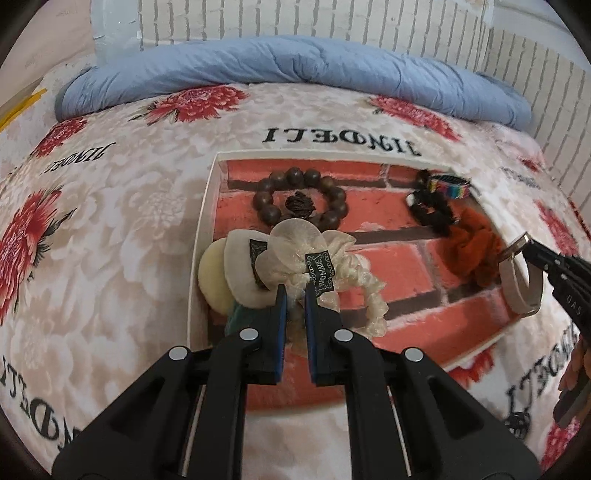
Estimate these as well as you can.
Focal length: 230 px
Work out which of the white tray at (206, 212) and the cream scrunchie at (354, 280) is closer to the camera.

The cream scrunchie

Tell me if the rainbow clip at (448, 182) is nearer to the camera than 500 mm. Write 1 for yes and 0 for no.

1

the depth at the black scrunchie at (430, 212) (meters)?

Roughly 0.233 m

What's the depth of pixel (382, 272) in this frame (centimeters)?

Roughly 19.0 cm

